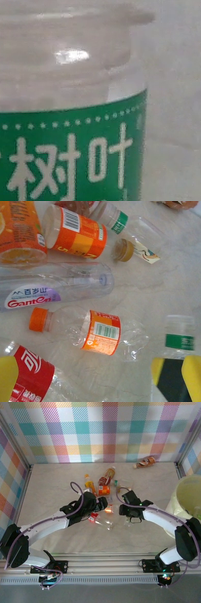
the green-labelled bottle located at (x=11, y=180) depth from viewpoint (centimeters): 6.6
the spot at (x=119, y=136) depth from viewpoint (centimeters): 7.5
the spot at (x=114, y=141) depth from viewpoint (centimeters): 7.4
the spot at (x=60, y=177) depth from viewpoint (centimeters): 6.8
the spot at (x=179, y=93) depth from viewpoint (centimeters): 14.9
